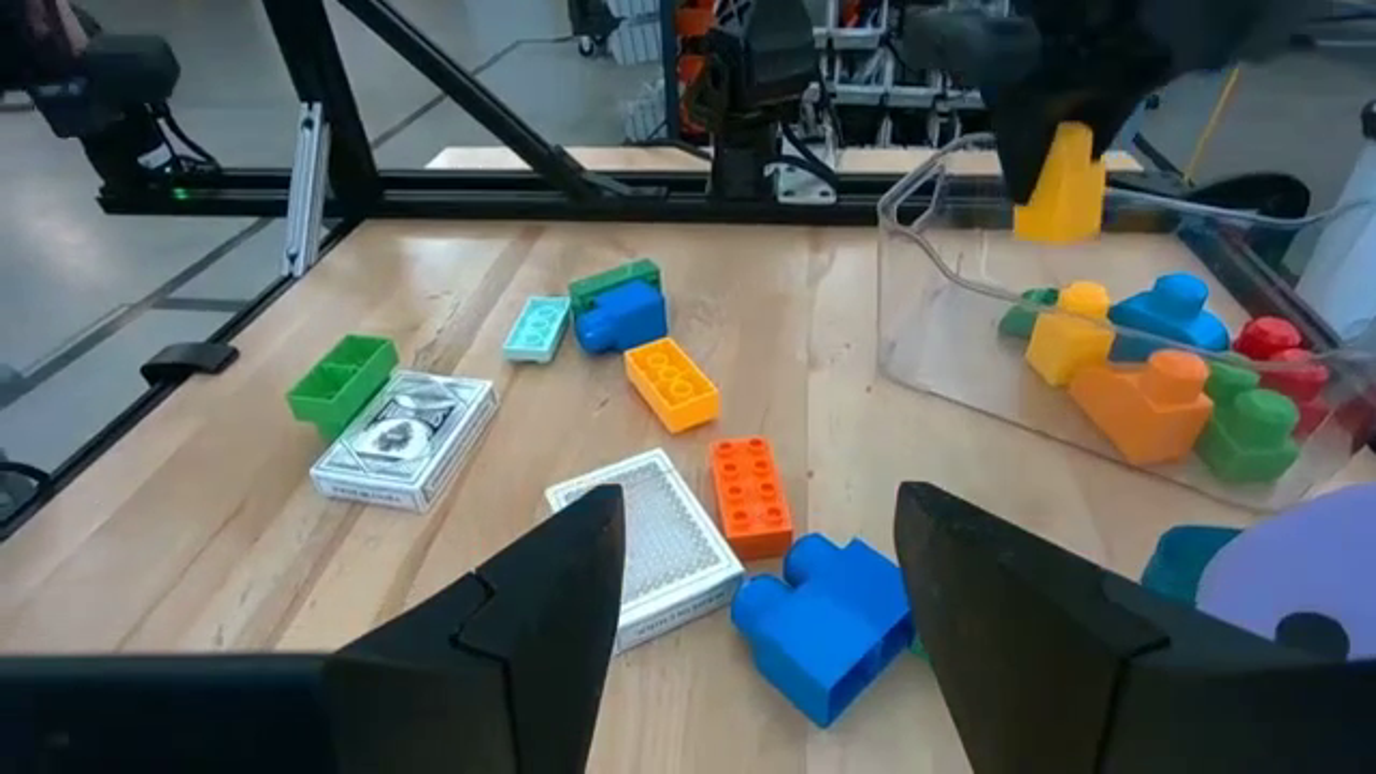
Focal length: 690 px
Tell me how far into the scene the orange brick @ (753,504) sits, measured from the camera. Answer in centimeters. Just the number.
33.6
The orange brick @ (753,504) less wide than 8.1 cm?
yep
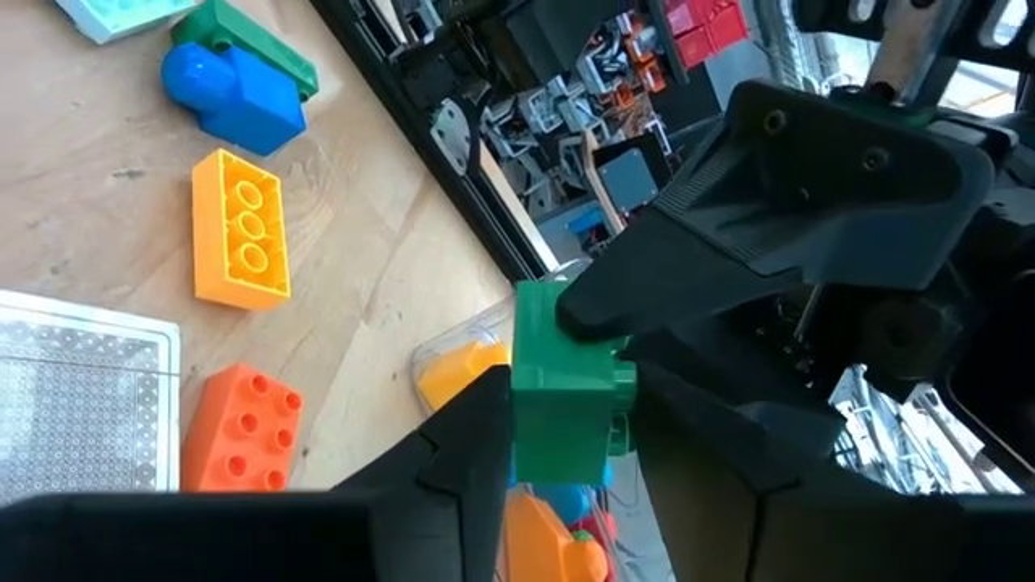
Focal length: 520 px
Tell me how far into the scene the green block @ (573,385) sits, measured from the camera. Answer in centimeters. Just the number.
9.8
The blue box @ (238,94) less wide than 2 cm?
nope
